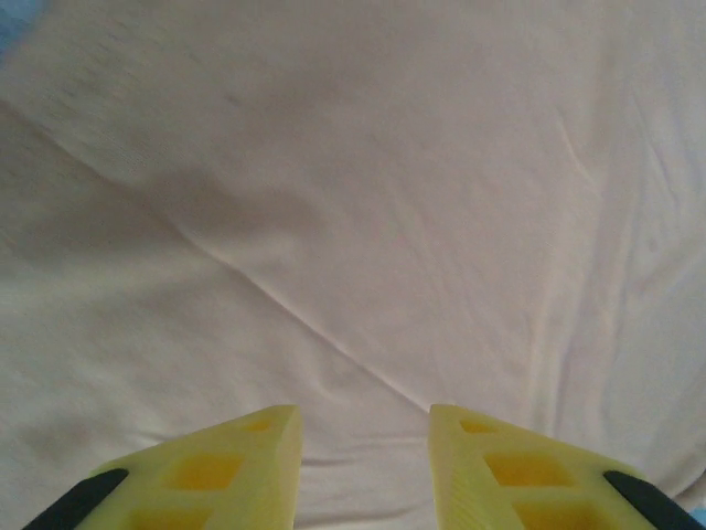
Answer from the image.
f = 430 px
closest to cam between pixel column 79, row 42 and pixel column 302, row 231? pixel column 79, row 42
closest to cam between pixel column 292, row 301 and pixel column 656, row 19? pixel column 292, row 301
closest to cam between pixel column 675, row 119 and pixel column 12, row 414? pixel column 12, row 414
Estimate depth: pixel column 1, row 169. A rough figure will do. 8 cm
How far is it from pixel column 79, row 42 over to pixel column 675, row 119? A rough figure will do. 24 cm
Give the 3D distance separating pixel column 302, row 231 and pixel column 292, row 301. A rough figure will do. 2 cm
